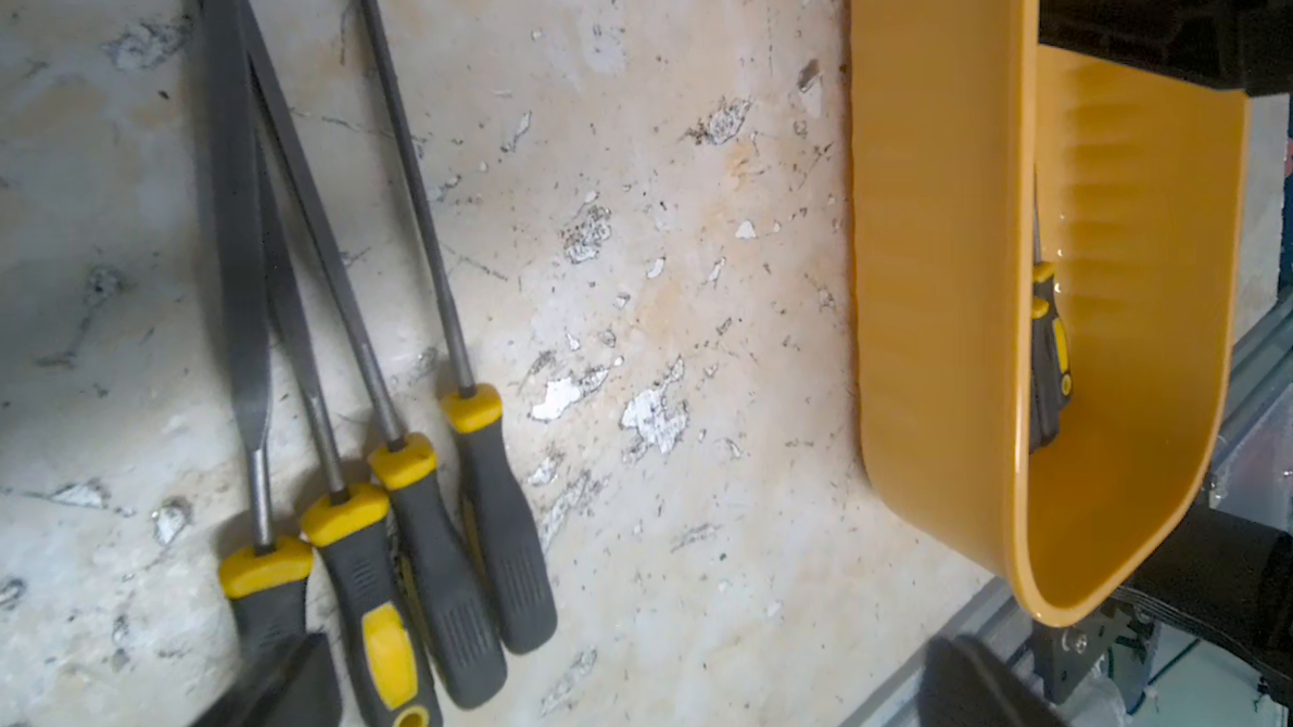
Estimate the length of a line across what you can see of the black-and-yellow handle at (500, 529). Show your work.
True span ≈ 6.0 cm
Opposite edges: (462, 396), (534, 648)
Span in pixels = sqrt((534 - 462)^2 + (648 - 396)^2) = 262 px
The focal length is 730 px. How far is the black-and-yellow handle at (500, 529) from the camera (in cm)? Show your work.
Depth = focal length * true span / span in pixels = 730 * 6.0 / 262 = 16.7 cm
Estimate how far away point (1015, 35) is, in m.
0.181
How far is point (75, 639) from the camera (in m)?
0.135
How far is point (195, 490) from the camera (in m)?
0.144
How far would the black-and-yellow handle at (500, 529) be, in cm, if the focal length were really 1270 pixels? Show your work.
Depth = focal length * true span / span in pixels = 1270 * 6.0 / 262 = 29.1 cm
